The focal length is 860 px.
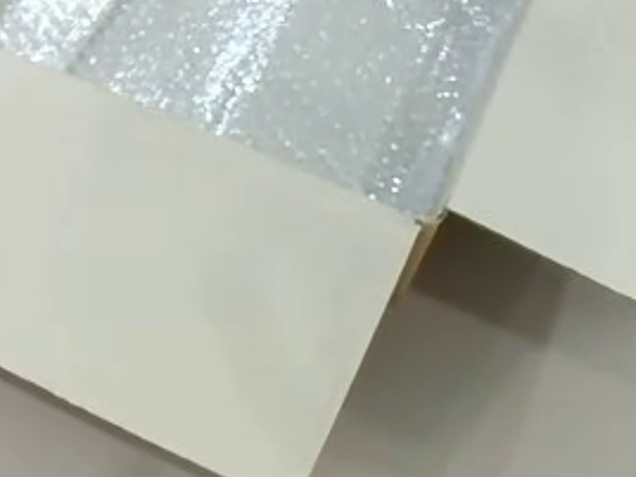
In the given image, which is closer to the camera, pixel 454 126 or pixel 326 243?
pixel 326 243

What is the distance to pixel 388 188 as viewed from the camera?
459 millimetres

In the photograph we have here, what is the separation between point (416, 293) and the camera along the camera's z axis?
1.471ft

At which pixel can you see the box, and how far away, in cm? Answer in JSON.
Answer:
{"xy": [34, 262], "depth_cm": 35.0}

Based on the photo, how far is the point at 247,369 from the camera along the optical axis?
0.340m

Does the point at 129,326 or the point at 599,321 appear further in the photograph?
the point at 599,321

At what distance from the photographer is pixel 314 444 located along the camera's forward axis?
1.094 ft

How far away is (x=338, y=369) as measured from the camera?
0.340 m

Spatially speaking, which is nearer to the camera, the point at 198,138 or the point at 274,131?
the point at 198,138

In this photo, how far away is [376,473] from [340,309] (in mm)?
105

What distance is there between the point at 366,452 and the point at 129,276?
0.147 meters

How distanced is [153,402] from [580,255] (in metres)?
0.185

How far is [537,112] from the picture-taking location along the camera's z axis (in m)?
0.374

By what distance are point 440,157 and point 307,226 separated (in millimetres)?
134

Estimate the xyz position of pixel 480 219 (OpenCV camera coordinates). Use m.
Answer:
(0.066, -0.008, 0.345)

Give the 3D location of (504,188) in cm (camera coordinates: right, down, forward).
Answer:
(7.8, -2.1, 35.4)

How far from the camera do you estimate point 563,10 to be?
40.4cm

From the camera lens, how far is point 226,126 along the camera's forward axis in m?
0.472
